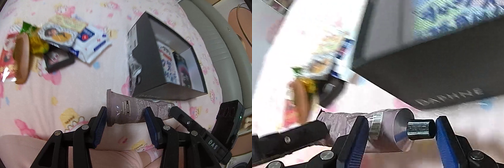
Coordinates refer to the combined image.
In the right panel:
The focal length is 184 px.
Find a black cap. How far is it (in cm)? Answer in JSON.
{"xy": [420, 130], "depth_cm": 11.0}
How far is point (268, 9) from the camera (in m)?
1.86
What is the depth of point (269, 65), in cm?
58.9
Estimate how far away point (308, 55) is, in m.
0.36
